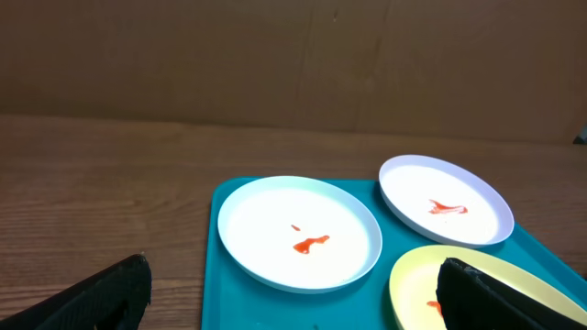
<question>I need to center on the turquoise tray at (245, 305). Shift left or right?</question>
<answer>left</answer>
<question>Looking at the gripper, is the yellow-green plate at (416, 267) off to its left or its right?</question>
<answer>right</answer>
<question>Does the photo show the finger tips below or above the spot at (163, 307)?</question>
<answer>above</answer>
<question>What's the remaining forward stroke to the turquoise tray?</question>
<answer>11.1cm</answer>
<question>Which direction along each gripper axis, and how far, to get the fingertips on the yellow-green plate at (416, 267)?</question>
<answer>13.0cm right; 16.3cm down; 16.5cm forward</answer>
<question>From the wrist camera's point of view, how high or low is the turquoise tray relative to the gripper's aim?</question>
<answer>15.5cm down</answer>
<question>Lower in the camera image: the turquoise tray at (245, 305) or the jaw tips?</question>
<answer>the turquoise tray at (245, 305)</answer>
